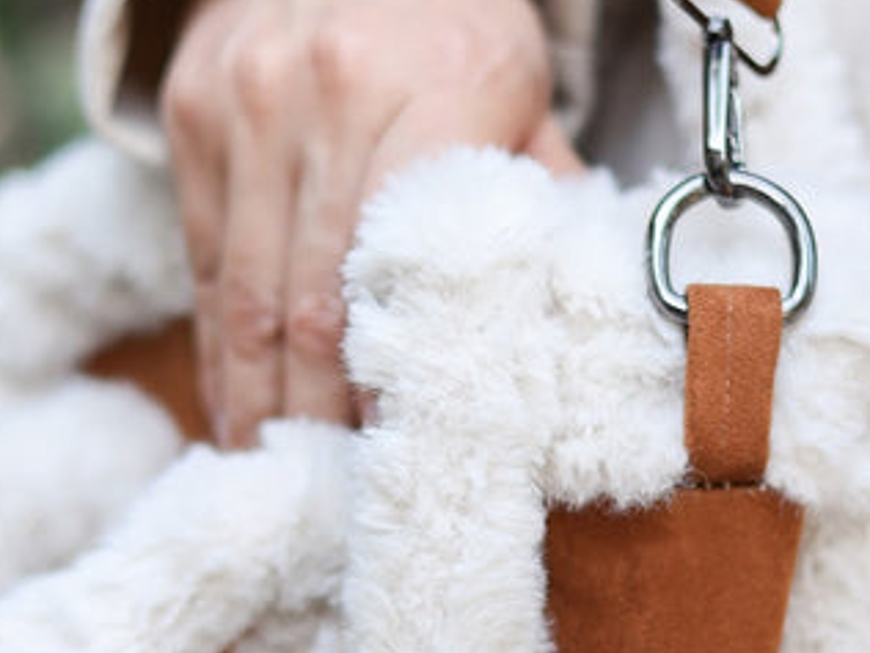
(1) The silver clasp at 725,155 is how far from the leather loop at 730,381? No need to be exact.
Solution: Just about 4 centimetres.
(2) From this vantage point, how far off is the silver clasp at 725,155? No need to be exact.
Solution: It's roughly 54 centimetres from the lens.
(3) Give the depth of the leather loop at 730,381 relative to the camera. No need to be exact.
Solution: The depth is 52 centimetres.
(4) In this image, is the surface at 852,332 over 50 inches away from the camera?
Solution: No
